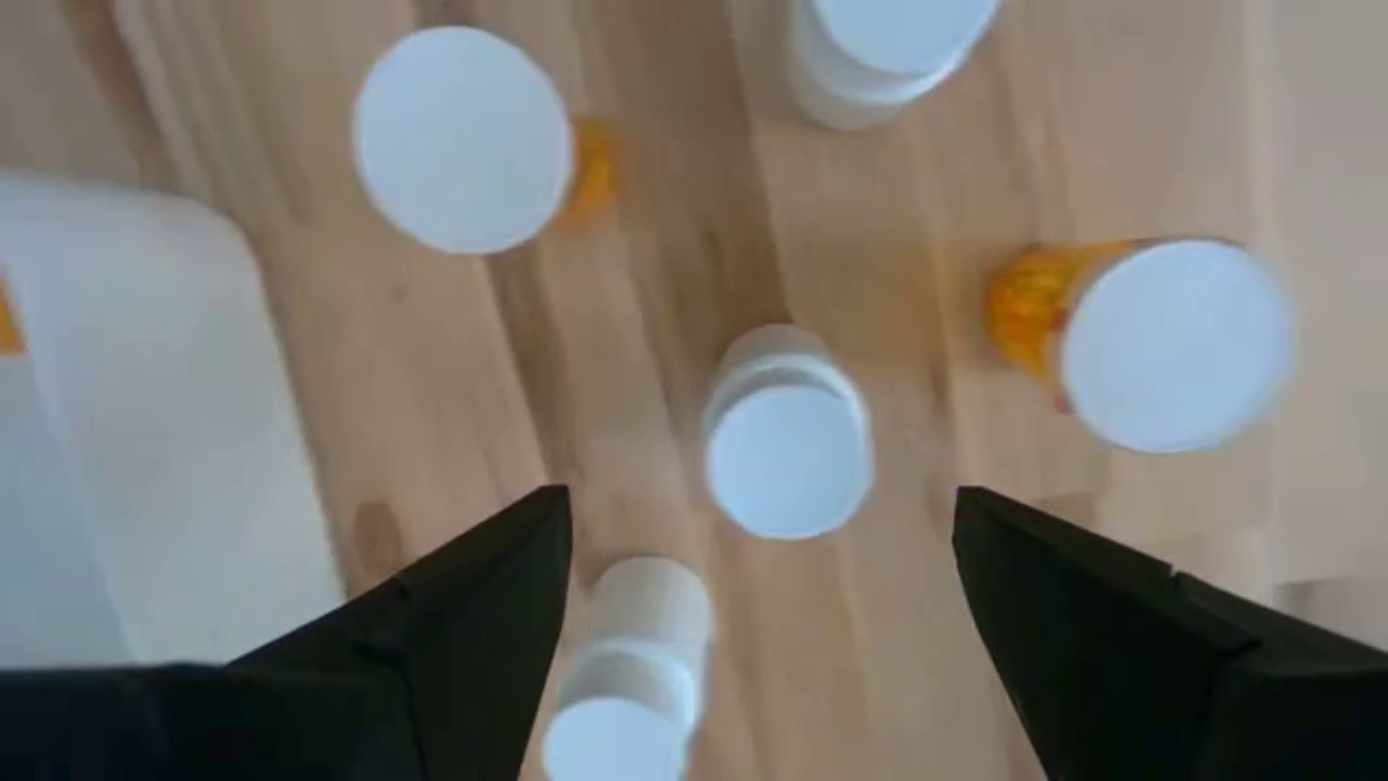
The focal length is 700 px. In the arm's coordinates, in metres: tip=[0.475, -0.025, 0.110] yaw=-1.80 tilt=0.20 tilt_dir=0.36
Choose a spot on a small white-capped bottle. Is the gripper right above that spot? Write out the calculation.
Small white-capped bottle: pixel (786, 445)
Spot straight below the gripper: (776, 441)
Offset right in the picture ≈ 0.002 m
Offset up in the picture ≈ -0.001 m
Picture right, in the arm's axes = (cos(yaw), sin(yaw)) = (cos(-1.80), sin(-1.80)) = (-0.227, -0.974)
Picture up, in the arm's axes = (-sin(yaw), cos(yaw)) = (0.974, -0.227)
Move = offset right × picture right + offset up × picture up = 0.002 × (-0.227, -0.974) + (-0.001) × (0.974, -0.227) = (-0.001, -0.002) m
Target = tip + move = (0.475, -0.025) + (-0.001, -0.002) = (0.474, -0.027) m
Distance to move = √((-0.001)² + (-0.002)²) = 0.002 m
Lined up (within 0.02 m)? 0.002 < 0.02, so yes
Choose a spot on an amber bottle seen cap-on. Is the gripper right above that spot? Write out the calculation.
Amber bottle seen cap-on: pixel (467, 142)
Spot straight below the gripper: (776, 441)
Offset right in the picture ≈ -0.065 m
Offset up in the picture ≈ 0.063 m
Picture right, in the arm's axes = (cos(yaw), sin(yaw)) = (cos(-1.80), sin(-1.80)) = (-0.227, -0.974)
Picture up, in the arm's axes = (-sin(yaw), cos(yaw)) = (0.974, -0.227)
Move = offset right × picture right + offset up × picture up = -0.065 × (-0.227, -0.974) + 0.063 × (0.974, -0.227) = (0.076, 0.049) m
Target = tip + move = (0.475, -0.025) + (0.076, 0.049) = (0.551, 0.024) m
Distance to move = √(0.076² + 0.049²) = 0.090 m
Lined up (within 0.02 m)? 0.090 ≥ 0.02, so no
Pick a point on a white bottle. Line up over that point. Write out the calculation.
White bottle: pixel (619, 662)
Spot straight below the gripper: (776, 441)
Offset right in the picture ≈ -0.039 m
Offset up in the picture ≈ -0.065 m
Picture right, in the arm's axes = (cos(yaw), sin(yaw)) = (cos(-1.80), sin(-1.80)) = (-0.227, -0.974)
Picture up, in the arm's axes = (-sin(yaw), cos(yaw)) = (0.974, -0.227)
Move = offset right × picture right + offset up × picture up = -0.039 × (-0.227, -0.974) + (-0.065) × (0.974, -0.227) = (-0.054, 0.053) m
Target = tip + move = (0.475, -0.025) + (-0.054, 0.053) = (0.421, 0.028) m
Distance to move = √((-0.054)² + 0.053²) = 0.076 m
Lined up before moving (within 0.02 m)? 0.076 ≥ 0.02, so no
